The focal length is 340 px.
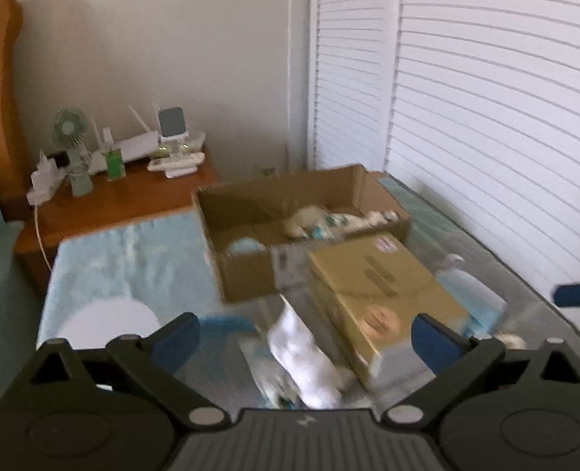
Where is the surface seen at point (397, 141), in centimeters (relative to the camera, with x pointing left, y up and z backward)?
(-19.6, 17.3, -58.2)

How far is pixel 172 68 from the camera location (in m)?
0.832

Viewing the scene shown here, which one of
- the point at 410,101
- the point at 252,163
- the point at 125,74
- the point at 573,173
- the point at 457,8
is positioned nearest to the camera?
the point at 573,173

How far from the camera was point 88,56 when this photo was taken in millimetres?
713

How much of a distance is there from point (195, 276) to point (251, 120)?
2.430 ft

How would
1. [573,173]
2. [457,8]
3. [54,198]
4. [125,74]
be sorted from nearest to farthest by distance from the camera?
[573,173] → [457,8] → [54,198] → [125,74]

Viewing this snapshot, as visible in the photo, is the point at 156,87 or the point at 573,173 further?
the point at 156,87

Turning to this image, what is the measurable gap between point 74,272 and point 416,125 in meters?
0.571

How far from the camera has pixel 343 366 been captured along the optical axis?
275mm

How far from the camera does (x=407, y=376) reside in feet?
0.867

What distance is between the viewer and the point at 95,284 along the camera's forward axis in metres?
0.370

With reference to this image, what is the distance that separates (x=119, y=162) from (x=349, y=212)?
22.51 inches

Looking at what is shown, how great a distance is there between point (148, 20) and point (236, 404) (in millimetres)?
934

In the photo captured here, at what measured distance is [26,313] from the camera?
0.547 metres

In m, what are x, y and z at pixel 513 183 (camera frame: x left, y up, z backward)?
(-0.284, 0.067, -0.361)

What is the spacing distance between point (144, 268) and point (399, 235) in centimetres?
30.9

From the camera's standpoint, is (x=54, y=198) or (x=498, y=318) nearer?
(x=498, y=318)

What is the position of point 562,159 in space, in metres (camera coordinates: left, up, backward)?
(-0.305, 0.086, -0.281)

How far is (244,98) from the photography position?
958mm

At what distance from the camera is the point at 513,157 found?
0.353 meters

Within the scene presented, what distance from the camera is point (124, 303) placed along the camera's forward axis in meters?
0.254

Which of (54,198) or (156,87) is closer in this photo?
(54,198)

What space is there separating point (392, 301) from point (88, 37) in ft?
3.176
